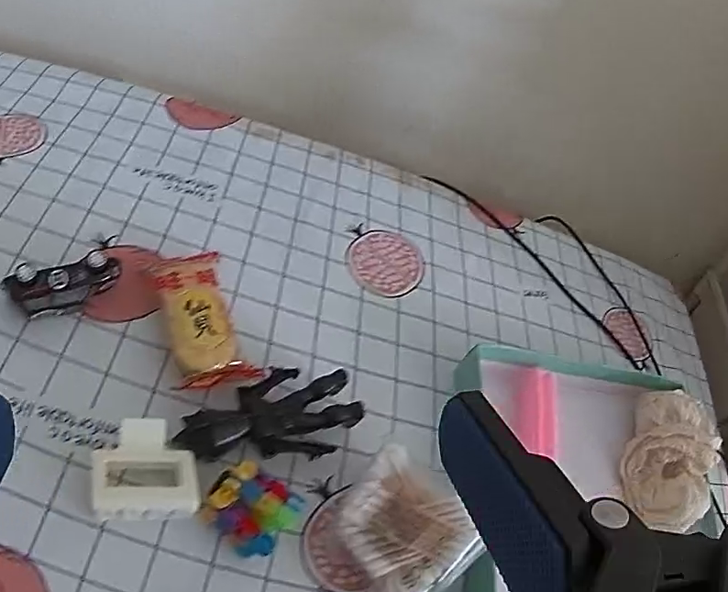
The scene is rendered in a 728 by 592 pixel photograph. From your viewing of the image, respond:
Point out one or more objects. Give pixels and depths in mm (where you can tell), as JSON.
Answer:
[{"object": "white clip", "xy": [146, 479], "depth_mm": 250}, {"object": "snack packet", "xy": [199, 323], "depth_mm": 316}, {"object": "cream lace scrunchie", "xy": [667, 461]}, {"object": "toy car", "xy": [63, 284], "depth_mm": 292}, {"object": "pink hair clip", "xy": [538, 410], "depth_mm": 375}, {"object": "teal-rimmed tray", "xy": [479, 369], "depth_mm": 368}]

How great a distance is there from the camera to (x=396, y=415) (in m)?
0.362

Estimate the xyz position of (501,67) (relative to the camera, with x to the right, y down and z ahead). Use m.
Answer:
(0.146, -0.218, 0.516)

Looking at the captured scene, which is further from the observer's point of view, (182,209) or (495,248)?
(495,248)

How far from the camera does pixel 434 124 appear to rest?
0.569 meters

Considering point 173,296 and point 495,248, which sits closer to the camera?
point 173,296

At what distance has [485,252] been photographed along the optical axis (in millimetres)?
500

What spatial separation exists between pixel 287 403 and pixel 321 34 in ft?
1.196

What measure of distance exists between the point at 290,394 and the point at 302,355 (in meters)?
0.031

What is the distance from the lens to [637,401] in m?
0.449

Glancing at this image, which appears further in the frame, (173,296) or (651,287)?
(651,287)

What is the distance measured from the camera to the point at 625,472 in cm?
38.7

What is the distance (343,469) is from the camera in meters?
0.324

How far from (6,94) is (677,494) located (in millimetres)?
643

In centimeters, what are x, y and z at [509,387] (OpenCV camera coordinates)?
(10.9, 6.7, 40.3)

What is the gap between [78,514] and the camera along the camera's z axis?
24.6 centimetres

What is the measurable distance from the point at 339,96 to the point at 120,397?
1.263ft

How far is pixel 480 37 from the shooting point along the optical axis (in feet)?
1.621
